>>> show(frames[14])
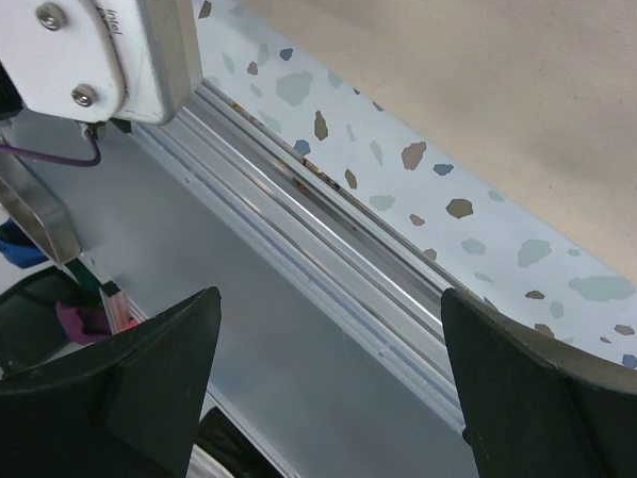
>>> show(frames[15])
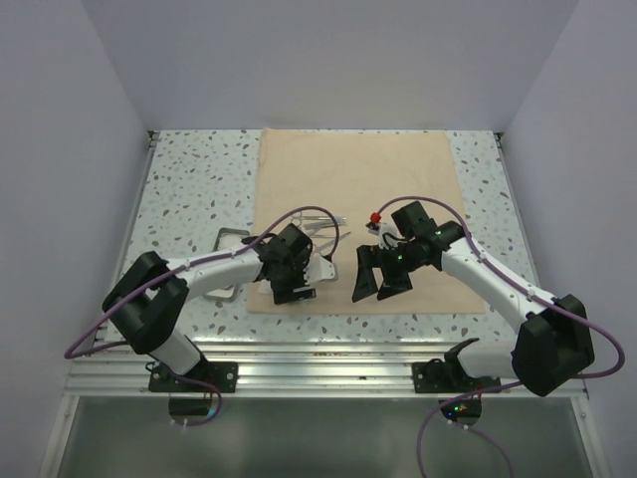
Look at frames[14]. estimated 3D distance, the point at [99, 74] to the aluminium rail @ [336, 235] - 217 mm
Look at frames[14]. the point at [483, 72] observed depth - 185 mm
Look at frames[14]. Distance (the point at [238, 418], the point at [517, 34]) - 703 mm
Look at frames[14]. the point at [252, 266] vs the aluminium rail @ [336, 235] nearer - The aluminium rail @ [336, 235]
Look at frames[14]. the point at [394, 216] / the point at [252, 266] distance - 192 mm
